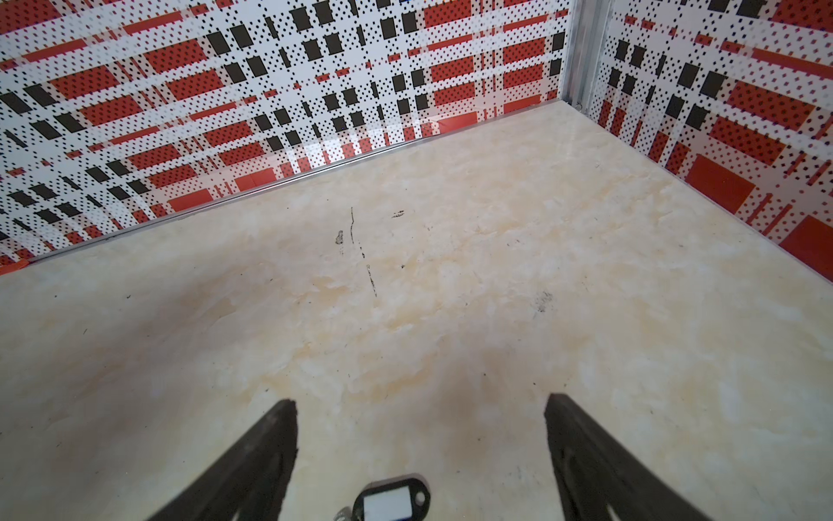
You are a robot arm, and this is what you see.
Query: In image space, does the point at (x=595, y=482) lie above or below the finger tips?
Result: below
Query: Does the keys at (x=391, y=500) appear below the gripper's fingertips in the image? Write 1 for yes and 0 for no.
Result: 1
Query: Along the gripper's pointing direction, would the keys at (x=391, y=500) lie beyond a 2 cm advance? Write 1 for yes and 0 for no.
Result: 1
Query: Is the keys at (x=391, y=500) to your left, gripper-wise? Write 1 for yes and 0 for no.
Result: 1
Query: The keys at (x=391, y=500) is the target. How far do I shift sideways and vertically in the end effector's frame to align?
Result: left by 1.8 cm and down by 12.4 cm
